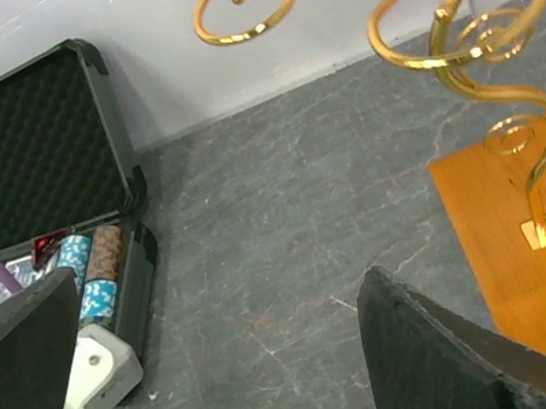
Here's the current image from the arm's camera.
Q: Which one is more in the foreground, pixel (382, 96) or pixel (437, 204)?
A: Pixel (437, 204)
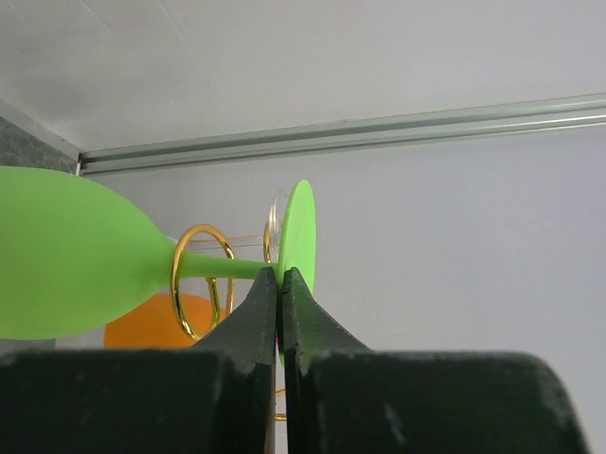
Q: Which one is more in the foreground, pixel (194, 317) or pixel (156, 253)?
A: Pixel (156, 253)
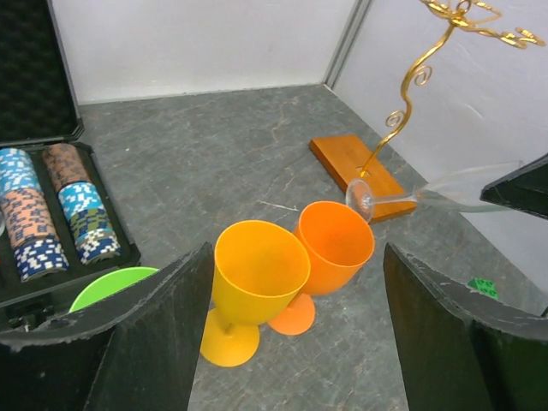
Q: Which one is more in the foreground, pixel (219, 217) or pixel (474, 17)?
A: Pixel (219, 217)
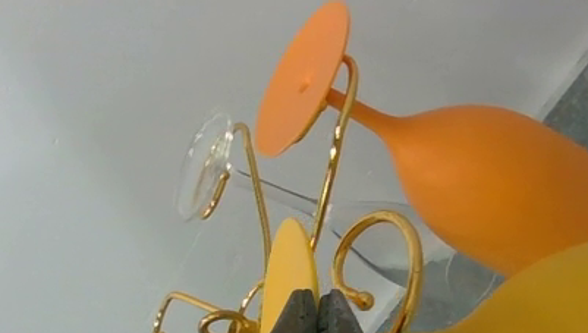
Q: Which one is more in the foreground, pixel (66, 37) or pixel (119, 301)?
A: Pixel (66, 37)
